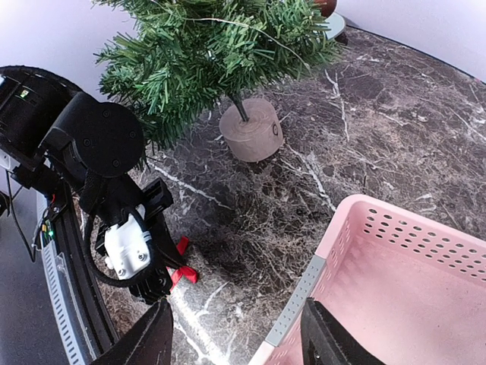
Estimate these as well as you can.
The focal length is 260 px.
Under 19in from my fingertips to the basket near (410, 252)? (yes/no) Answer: Yes
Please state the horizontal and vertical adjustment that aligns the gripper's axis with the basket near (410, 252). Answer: Right by 7.1in, down by 2.8in
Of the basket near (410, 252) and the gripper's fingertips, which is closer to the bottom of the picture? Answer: The gripper's fingertips
